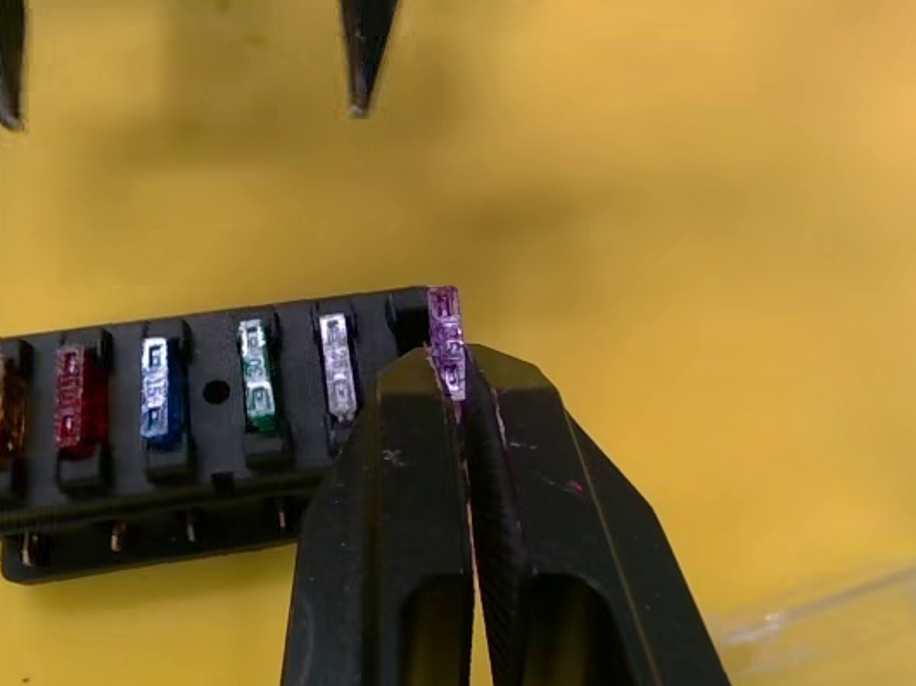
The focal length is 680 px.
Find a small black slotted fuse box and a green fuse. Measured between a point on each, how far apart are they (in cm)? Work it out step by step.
Small black slotted fuse box: pixel (137, 443), depth ~ 11.9 cm
Green fuse: pixel (260, 400), depth ~ 11.7 cm
Difference across the image ~ 2.4 cm
Depth difference = 11.9 - 11.7 = 0.2 cm
Total distance = sqrt(difference across the image**2 + depth difference**2) = sqrt(2.4**2 + 0.2**2) = 2.4 cm
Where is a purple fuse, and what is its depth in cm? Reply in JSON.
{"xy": [445, 311], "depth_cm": 11.3}
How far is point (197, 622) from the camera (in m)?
0.13
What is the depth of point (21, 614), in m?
0.13
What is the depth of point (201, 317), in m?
0.13
